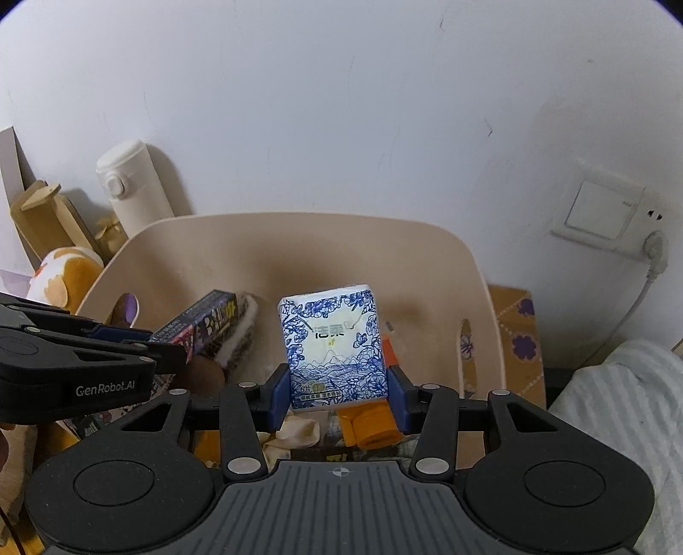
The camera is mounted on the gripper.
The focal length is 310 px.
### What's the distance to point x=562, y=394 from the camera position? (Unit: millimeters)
260mm.

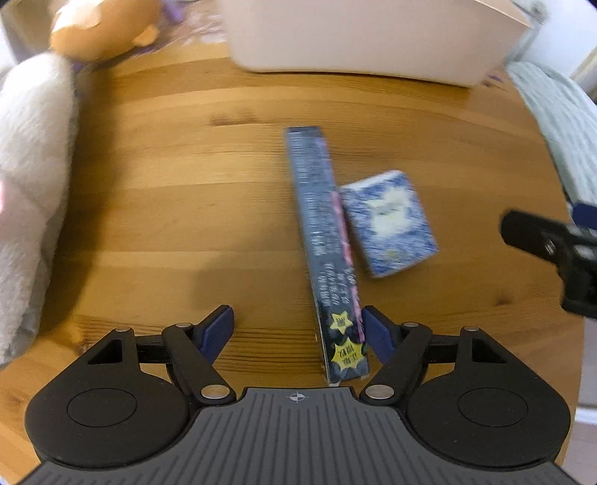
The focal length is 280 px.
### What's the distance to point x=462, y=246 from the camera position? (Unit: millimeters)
195mm.

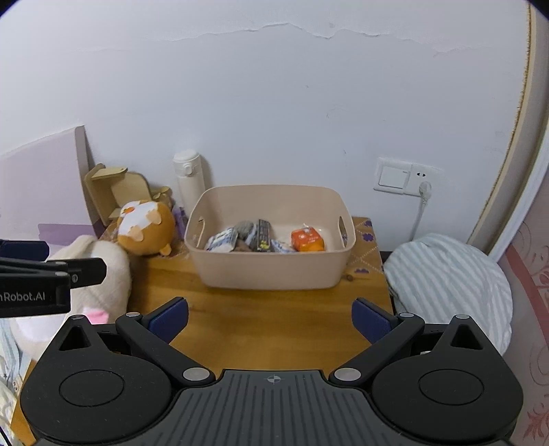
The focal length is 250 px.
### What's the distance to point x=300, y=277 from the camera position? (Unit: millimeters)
429mm.

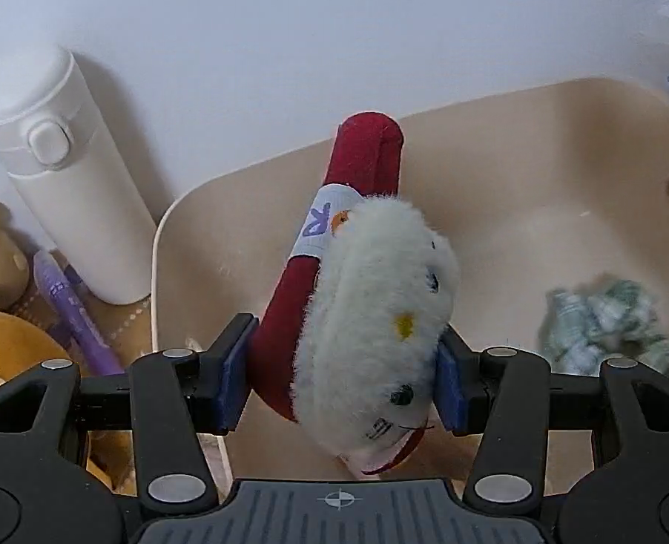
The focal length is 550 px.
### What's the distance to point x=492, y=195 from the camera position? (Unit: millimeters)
333mm.

